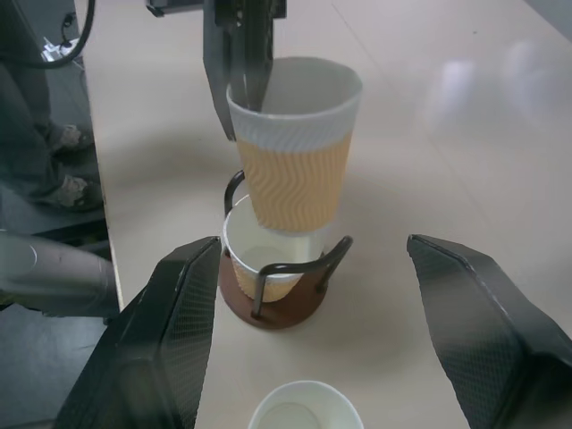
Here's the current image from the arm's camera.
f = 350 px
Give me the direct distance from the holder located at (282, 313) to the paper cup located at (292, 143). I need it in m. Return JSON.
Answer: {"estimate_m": 0.185}
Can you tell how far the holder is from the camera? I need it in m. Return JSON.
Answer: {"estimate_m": 0.307}
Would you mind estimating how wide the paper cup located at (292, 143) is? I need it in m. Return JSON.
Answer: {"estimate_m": 0.058}
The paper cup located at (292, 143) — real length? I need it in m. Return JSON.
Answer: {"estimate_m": 0.098}
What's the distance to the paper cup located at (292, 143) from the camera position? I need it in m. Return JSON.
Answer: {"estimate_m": 0.165}
